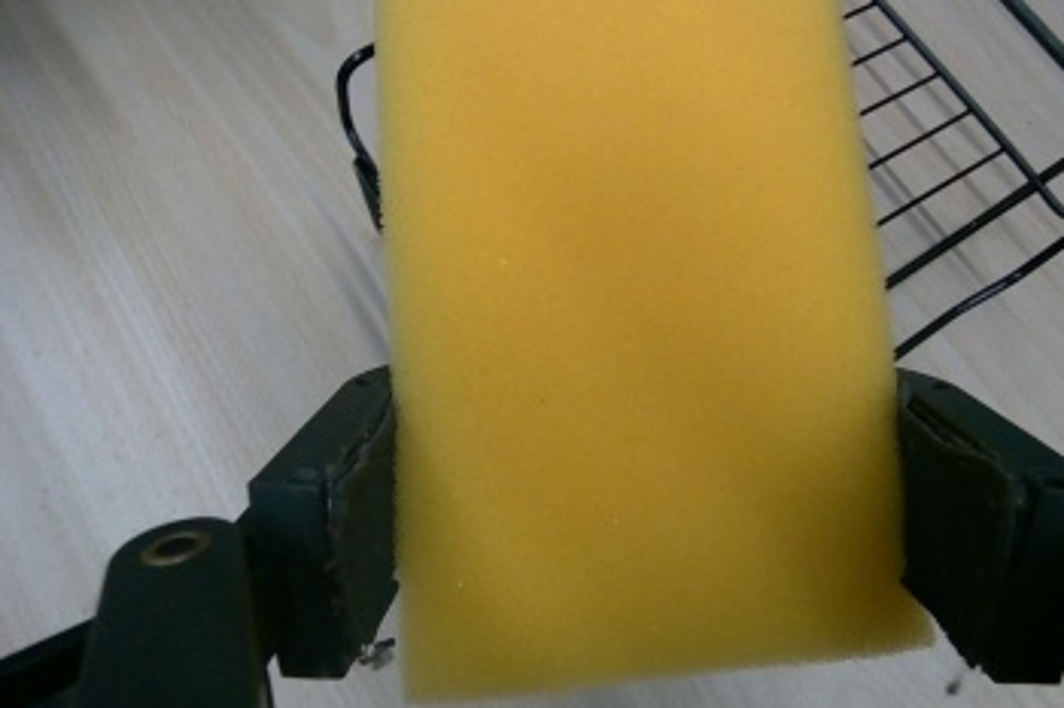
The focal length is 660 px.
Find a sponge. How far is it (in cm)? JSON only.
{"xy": [627, 320], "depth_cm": 8.6}
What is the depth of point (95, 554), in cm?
17.7
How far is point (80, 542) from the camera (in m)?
0.177
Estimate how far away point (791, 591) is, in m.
0.084
